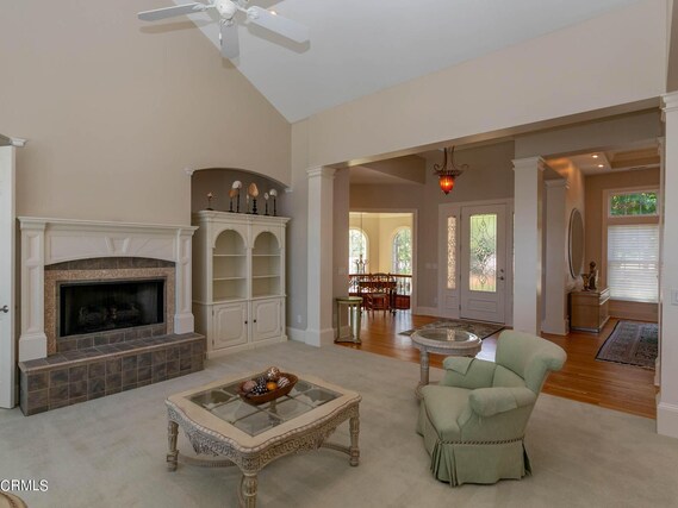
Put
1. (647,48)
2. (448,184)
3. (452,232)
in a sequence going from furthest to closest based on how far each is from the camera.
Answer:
1. (452,232)
2. (448,184)
3. (647,48)

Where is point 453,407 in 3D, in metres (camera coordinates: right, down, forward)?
(0.77, 1.04, 2.66)

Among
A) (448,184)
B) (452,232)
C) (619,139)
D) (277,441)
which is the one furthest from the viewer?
(452,232)

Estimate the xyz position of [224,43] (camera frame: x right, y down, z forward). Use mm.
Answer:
(-980, -1803, 3278)

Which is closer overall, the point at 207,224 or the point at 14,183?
the point at 14,183

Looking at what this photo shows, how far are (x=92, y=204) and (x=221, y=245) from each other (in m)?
2.06

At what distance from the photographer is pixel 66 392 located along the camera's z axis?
3.50 meters

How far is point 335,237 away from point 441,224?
3.28 meters

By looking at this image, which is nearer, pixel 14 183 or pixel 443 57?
pixel 14 183

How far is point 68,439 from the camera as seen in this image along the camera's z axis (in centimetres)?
290

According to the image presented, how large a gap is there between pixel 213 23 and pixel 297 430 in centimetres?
488

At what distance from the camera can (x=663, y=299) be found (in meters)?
3.24

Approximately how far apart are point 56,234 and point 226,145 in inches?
95.9

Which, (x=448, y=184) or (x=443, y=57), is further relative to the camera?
(x=448, y=184)

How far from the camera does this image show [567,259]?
285 inches

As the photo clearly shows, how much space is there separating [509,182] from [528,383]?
243 inches

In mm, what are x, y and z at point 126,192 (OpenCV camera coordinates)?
(-2434, -711, 4353)

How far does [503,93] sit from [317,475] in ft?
12.6

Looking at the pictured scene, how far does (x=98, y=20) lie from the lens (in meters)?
4.07

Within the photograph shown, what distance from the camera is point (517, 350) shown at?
9.53 feet

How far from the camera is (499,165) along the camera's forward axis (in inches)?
313

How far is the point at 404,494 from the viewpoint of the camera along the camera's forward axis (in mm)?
2349

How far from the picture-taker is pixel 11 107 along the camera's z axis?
3.54 meters
